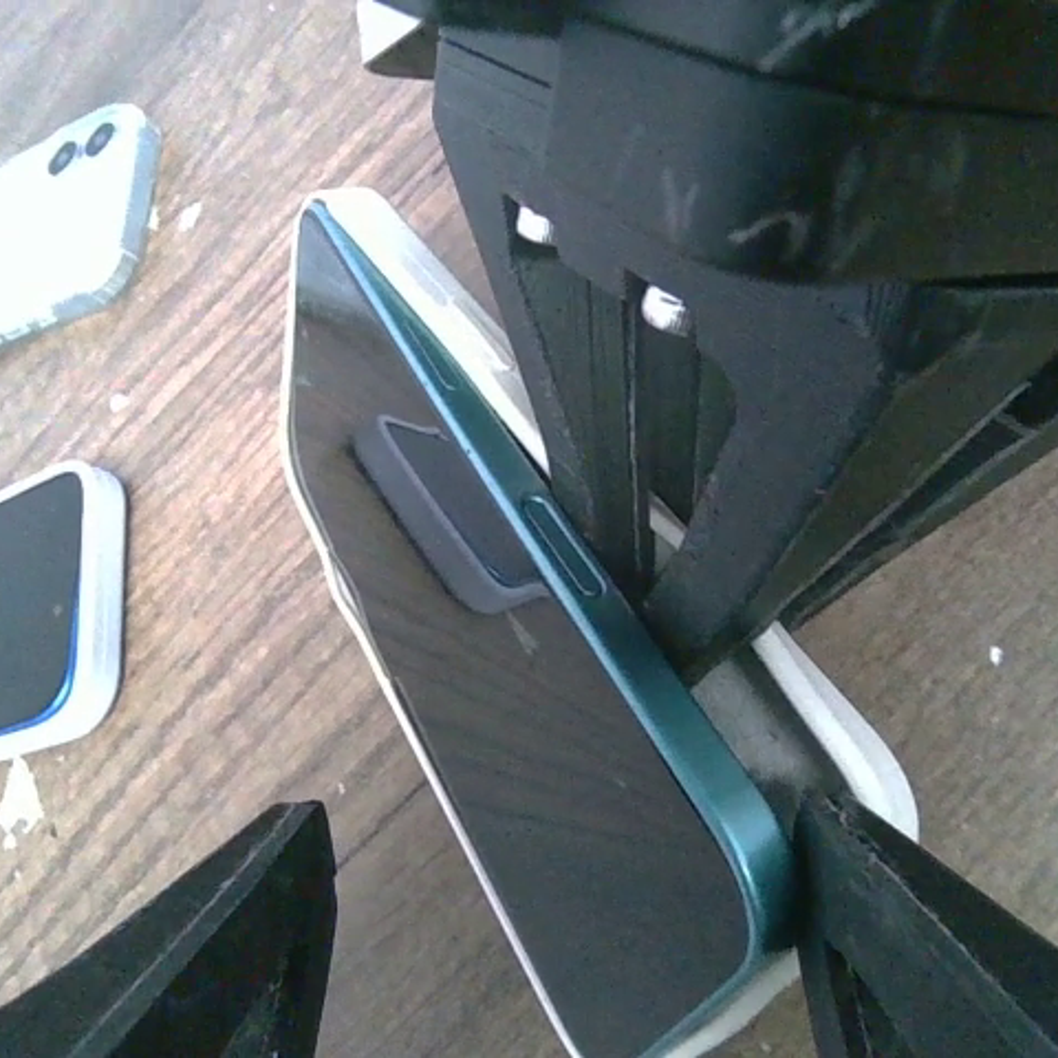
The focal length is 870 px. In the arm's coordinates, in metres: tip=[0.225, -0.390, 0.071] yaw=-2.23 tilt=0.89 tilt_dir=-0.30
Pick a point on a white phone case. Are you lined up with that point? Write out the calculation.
White phone case: pixel (95, 677)
Where the gripper would land if it went straight down: (613, 854)
Gap right in the picture ≈ -0.145 m
Gap up in the picture ≈ 0.043 m
Picture right, in the arm's axes = (cos(yaw), sin(yaw)) = (cos(-2.23), sin(-2.23)) = (-0.612, -0.790)
Picture up, in the arm's axes = (-sin(yaw), cos(yaw)) = (0.790, -0.612)
Move = gap right × picture right + gap up × picture up = -0.145 × (-0.612, -0.790) + 0.043 × (0.790, -0.612) = (0.123, 0.088) m
Target = tip + move = (0.225, -0.390) + (0.123, 0.088) = (0.348, -0.302) m
Length of the move = √(0.123² + 0.088²) = 0.151 m
Lined up (within 0.02 m)? 0.151 ≥ 0.02, so no
